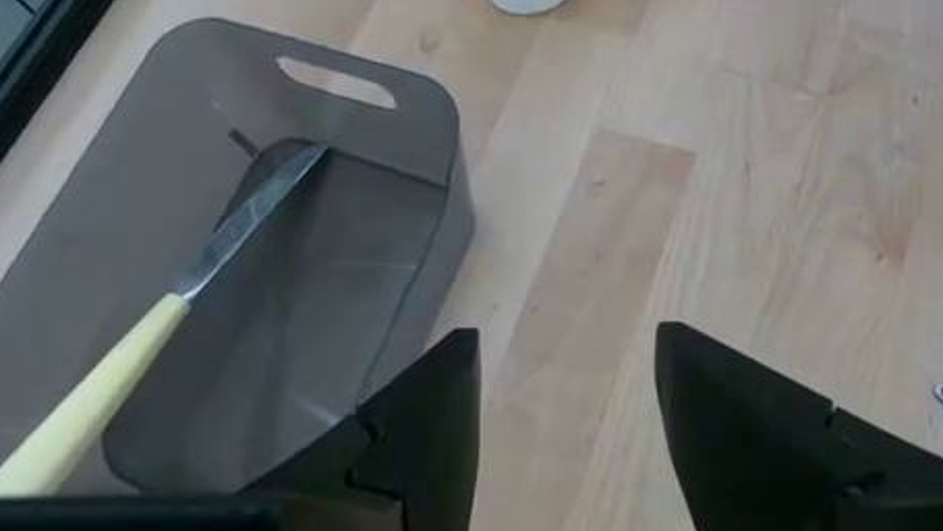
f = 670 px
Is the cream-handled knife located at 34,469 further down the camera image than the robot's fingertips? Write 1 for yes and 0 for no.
1.
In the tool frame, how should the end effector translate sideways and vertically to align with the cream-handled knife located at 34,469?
Left: 160 millimeters, then down: 90 millimeters.
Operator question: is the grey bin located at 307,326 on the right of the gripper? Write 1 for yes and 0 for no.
0
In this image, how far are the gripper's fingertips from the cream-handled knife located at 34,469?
200 millimeters.
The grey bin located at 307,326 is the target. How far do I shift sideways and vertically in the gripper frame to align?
Left: 97 millimeters, then down: 88 millimeters.
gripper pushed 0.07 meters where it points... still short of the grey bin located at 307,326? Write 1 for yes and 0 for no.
1
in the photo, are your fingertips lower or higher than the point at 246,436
Higher.
